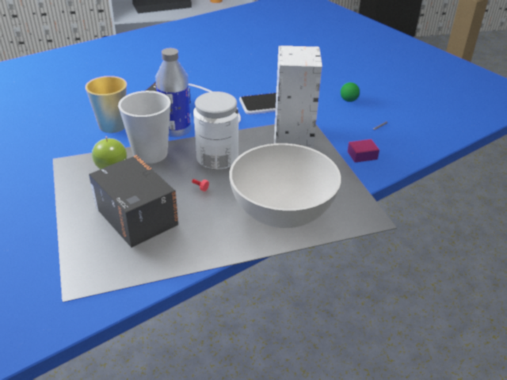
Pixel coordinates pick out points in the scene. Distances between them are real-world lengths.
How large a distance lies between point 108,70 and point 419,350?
1.269 metres

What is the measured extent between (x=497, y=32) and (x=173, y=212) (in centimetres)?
367.8

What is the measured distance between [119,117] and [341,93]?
470 mm

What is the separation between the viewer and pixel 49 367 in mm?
693

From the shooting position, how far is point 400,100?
1.211m

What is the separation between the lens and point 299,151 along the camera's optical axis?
928mm

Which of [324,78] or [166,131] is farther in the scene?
[324,78]

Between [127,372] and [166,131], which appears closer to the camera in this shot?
[166,131]

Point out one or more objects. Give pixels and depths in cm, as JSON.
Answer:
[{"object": "cup", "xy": [146, 127], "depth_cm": 94.5}]

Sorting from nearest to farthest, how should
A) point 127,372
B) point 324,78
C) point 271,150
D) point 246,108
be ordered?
point 271,150 < point 246,108 < point 324,78 < point 127,372

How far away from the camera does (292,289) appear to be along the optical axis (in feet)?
6.397

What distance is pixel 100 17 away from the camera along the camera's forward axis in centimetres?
320.5

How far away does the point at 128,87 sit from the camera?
123.5 cm

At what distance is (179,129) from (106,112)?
5.55 inches

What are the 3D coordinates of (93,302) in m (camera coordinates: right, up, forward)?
(-0.219, -0.154, 0.750)

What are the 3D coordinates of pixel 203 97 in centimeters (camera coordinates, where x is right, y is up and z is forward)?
(-8.7, 16.0, 95.2)

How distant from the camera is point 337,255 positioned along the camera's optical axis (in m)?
2.087

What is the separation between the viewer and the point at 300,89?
90.5cm
